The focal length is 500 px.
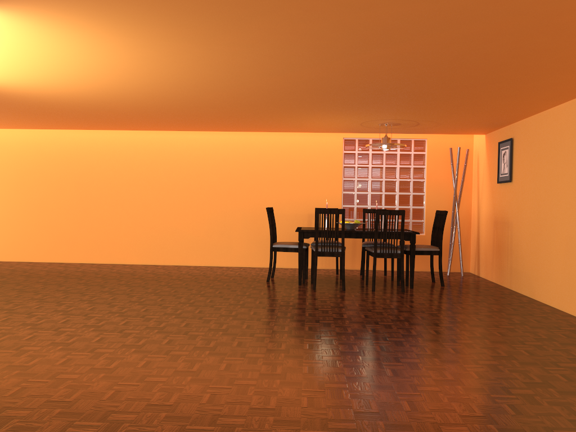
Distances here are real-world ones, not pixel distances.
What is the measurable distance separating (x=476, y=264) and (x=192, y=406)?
16.4 feet

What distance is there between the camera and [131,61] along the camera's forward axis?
3135mm

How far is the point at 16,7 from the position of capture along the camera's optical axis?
2.30 m

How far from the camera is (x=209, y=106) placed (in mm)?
4560

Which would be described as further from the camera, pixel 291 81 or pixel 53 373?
pixel 291 81

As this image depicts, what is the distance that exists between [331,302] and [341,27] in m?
2.46

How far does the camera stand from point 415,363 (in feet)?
8.67

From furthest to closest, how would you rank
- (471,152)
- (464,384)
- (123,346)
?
(471,152) → (123,346) → (464,384)

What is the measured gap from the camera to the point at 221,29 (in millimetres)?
2539

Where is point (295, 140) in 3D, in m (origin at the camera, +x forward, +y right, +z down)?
(6.51, 0.09, -0.98)

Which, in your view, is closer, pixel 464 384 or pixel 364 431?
pixel 364 431

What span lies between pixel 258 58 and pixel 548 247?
120 inches

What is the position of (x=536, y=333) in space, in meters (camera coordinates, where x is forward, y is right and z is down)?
(3.32, 1.66, 0.79)

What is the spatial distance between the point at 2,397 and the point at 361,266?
441 centimetres

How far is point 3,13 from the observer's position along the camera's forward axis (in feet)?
7.80

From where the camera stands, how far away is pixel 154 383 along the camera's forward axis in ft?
7.47

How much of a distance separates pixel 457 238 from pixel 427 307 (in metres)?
2.59

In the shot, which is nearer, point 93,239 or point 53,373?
point 53,373

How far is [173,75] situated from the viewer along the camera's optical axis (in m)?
3.48

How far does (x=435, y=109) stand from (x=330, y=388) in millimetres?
3075

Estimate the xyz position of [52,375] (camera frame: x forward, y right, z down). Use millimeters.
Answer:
(2361, -1117, 755)

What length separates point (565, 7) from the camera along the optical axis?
7.17 feet

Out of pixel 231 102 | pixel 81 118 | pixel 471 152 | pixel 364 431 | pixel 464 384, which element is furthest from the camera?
pixel 471 152
